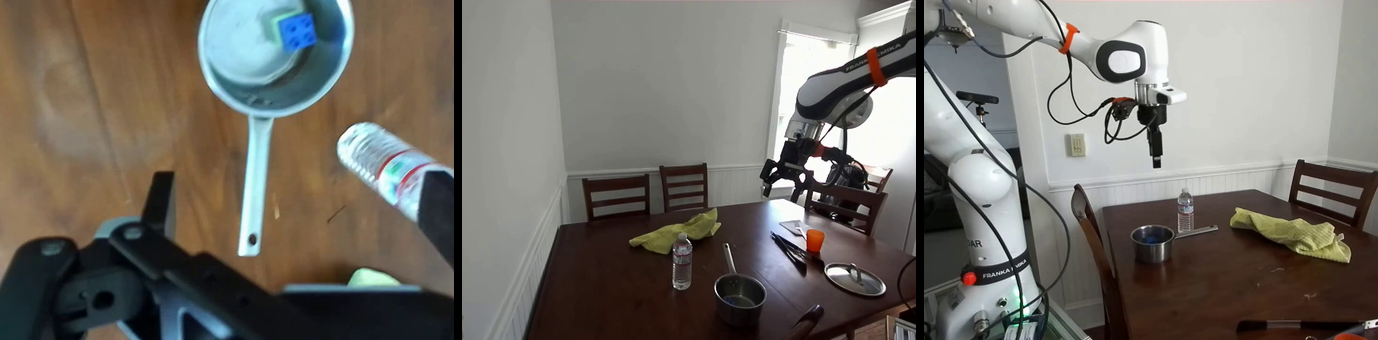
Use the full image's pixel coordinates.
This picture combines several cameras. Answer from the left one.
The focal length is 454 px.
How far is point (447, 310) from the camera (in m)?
0.090
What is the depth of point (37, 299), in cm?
9.0
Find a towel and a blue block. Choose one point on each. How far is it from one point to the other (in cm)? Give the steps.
Towel: pixel (373, 278), depth ≈ 67.4 cm
Blue block: pixel (297, 31), depth ≈ 48.6 cm
Offset in the image plane ≈ 35.5 cm
Depth offset = 67.4 - 48.6 = 18.8 cm
Total distance = sqrt(offset in the image plane^2 + depth offset^2) = sqrt(35.5^2 + 18.8^2) = 40.2 cm
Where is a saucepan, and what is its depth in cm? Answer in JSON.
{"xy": [255, 94], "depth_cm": 50.3}
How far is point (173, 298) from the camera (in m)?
0.091
